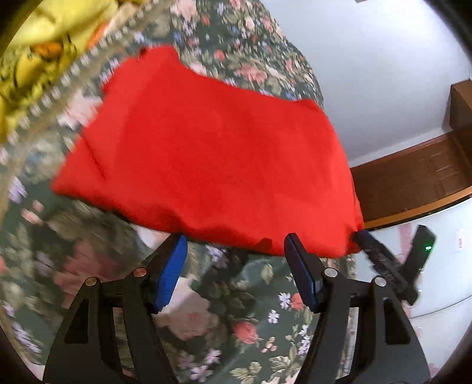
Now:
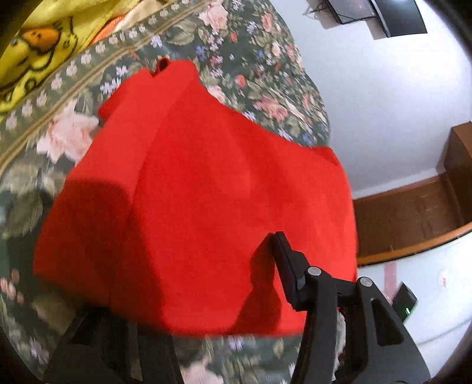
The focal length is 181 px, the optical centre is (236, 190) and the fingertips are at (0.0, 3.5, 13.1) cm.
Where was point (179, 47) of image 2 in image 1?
[160, 39]
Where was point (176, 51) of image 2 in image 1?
[157, 42]
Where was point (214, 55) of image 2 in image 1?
[190, 39]
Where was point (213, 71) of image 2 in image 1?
[192, 51]
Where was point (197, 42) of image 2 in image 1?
[173, 32]
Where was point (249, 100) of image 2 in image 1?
[230, 70]
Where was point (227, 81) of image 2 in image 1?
[207, 58]
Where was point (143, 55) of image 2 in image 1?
[130, 50]
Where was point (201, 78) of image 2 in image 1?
[182, 58]
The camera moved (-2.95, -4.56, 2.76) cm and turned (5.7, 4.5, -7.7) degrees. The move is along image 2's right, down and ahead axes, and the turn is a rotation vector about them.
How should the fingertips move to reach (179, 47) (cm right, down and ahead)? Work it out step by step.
Match in image 1: (160, 39)
Lens distortion: too large to triangulate
Depth by eye ≈ 17.6 cm
Right of the camera ≈ -7.5 cm
Down from the camera ≈ -18.9 cm
From the fingertips = (right, down, depth) − fingertips = (-7.5, -18.9, 17.6) − (0.0, 3.5, 13.1) = (-7.5, -22.4, 4.5) cm
Is that point where the fingertips would close? no
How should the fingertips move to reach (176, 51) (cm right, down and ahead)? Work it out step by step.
Match in image 1: (157, 42)
Lens distortion: too large to triangulate
Depth by eye ≈ 17.7 cm
Right of the camera ≈ -7.9 cm
Down from the camera ≈ -18.3 cm
From the fingertips = (right, down, depth) − fingertips = (-7.9, -18.3, 17.7) − (0.0, 3.5, 13.1) = (-7.9, -21.8, 4.6) cm
Is that point where the fingertips would close? no
